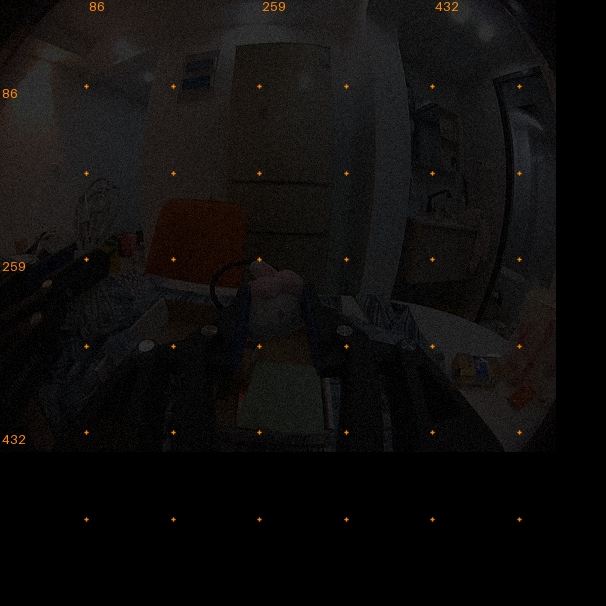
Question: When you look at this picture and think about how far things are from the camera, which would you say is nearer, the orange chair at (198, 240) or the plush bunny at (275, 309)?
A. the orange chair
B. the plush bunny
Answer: B

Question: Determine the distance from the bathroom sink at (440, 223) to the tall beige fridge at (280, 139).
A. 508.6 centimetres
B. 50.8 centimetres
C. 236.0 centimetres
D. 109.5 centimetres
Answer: D

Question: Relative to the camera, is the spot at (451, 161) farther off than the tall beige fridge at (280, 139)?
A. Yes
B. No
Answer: A

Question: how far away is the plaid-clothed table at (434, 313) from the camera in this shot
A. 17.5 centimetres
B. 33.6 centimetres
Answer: B

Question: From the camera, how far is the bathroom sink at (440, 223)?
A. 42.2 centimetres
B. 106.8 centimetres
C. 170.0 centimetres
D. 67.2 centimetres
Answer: B

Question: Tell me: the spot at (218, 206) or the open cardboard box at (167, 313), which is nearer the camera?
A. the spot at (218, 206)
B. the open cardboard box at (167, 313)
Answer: B

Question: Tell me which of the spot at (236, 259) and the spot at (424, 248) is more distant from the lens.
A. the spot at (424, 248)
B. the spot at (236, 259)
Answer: A

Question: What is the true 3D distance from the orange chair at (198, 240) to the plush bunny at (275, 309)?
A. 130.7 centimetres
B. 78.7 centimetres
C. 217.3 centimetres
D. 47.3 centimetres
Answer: D

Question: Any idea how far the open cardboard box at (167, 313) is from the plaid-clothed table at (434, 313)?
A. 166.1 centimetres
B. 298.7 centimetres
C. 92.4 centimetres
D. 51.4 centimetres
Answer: D

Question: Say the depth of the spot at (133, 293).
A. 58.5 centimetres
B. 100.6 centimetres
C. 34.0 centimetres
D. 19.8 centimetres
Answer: C

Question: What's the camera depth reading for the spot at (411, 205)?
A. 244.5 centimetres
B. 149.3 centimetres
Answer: B

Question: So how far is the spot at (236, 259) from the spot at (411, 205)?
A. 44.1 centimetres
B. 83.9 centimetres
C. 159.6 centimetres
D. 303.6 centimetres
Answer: C

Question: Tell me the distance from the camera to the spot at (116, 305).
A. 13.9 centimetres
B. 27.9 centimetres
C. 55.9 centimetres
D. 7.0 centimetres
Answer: B

